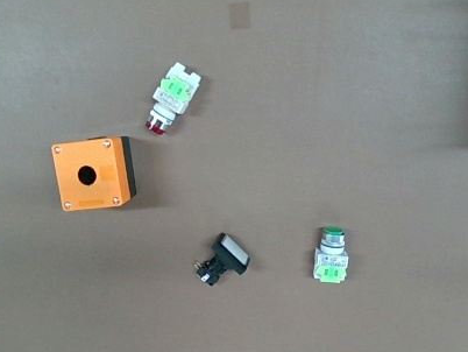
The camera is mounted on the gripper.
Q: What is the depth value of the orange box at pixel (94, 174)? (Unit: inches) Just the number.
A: 19.9
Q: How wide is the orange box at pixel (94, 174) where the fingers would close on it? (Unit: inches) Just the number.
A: 3.3
